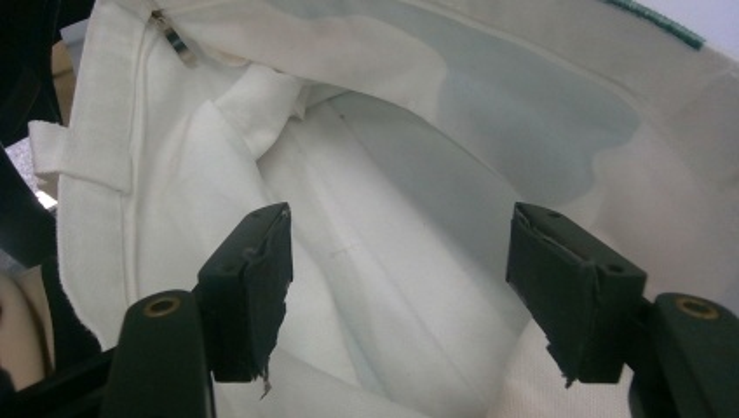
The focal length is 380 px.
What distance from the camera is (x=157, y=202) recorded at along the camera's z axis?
0.197 meters

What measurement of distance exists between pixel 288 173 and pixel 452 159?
10.7cm

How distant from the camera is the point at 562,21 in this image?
12.2 centimetres

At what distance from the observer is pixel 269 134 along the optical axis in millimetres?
235

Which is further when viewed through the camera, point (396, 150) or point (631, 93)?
point (396, 150)

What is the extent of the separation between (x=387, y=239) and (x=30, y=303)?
1.150ft

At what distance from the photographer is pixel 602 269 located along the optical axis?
67 millimetres

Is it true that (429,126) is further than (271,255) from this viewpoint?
Yes

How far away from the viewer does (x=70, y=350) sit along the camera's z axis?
31.2 centimetres

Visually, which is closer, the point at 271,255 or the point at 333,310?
the point at 271,255

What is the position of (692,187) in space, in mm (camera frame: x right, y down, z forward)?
(96, -6, 111)

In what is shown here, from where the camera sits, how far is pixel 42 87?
1.242ft

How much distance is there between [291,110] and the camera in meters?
0.260

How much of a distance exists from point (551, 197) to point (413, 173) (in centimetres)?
8.5

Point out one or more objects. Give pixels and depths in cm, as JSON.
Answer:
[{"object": "bag", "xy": [393, 157], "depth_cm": 25.0}]

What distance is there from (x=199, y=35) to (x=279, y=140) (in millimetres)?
80

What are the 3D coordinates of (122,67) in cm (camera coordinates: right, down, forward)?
(-13.4, -7.7, 20.4)

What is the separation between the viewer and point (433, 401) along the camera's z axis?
0.571 feet
